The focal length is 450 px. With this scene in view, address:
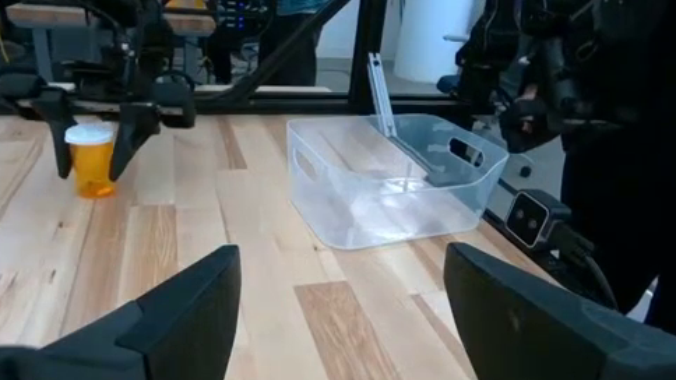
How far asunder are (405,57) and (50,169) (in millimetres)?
3400

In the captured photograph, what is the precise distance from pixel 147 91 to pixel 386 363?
35.4cm

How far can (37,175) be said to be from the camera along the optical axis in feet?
1.554

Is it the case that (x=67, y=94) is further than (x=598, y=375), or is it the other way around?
(x=67, y=94)

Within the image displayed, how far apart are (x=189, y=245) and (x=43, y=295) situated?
0.119 metres

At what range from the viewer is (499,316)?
0.083 meters

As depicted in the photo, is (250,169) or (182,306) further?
(250,169)

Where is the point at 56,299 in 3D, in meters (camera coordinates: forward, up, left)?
(0.315, -0.080, 0.205)

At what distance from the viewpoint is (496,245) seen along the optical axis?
45.9cm

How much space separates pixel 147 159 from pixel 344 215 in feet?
0.959

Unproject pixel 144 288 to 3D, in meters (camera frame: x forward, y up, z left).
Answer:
(0.339, -0.076, 0.149)

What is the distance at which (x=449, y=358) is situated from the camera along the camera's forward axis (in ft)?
1.048

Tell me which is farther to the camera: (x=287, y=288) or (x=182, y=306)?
(x=287, y=288)

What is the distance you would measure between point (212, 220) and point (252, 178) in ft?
0.340

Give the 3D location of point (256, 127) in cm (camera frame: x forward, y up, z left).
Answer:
(68.9, 9.6, 12.6)

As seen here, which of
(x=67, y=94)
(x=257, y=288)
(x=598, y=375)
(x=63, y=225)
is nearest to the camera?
(x=598, y=375)

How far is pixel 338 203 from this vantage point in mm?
394

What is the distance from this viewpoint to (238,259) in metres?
0.101

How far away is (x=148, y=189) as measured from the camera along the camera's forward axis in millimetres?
480

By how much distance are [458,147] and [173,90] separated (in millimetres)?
323

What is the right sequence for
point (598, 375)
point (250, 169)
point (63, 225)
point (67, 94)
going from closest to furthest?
point (598, 375)
point (63, 225)
point (67, 94)
point (250, 169)

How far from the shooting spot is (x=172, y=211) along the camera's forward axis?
17.51 inches

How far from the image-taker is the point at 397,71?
3.713 meters
